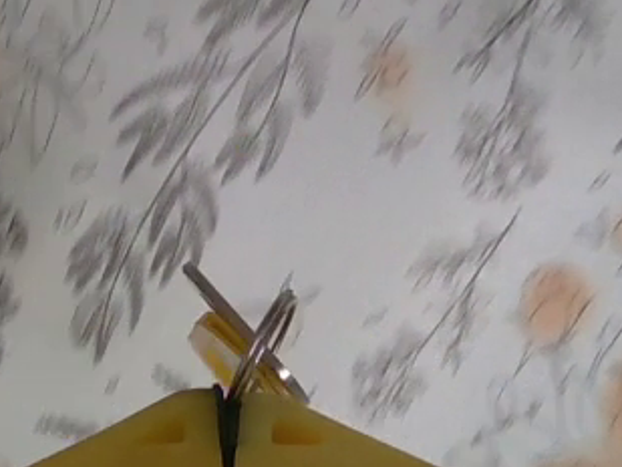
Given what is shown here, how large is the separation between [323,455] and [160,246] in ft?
0.345

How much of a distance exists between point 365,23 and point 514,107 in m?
0.041

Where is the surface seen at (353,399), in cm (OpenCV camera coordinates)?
(0.9, 3.8, 19.1)

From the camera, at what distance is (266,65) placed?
174 mm

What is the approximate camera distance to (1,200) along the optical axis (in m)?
0.165

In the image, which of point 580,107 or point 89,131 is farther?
point 580,107

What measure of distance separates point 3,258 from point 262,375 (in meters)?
0.086

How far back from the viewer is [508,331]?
197mm

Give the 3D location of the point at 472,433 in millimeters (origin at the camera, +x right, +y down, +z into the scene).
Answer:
(38, 47, 199)

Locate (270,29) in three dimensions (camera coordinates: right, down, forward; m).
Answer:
(-0.009, -0.046, 0.173)

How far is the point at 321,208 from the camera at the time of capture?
0.596 feet

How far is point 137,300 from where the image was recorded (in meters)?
0.175

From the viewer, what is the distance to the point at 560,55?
0.190 m

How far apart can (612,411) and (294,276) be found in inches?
3.44

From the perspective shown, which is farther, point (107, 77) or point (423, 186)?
point (423, 186)

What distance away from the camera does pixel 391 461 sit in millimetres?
76

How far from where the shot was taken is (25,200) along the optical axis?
166 mm

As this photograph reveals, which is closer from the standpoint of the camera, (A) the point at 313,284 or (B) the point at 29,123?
(B) the point at 29,123

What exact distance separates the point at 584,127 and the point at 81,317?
0.126 metres

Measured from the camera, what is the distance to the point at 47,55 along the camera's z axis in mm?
162

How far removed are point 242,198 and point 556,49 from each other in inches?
3.25
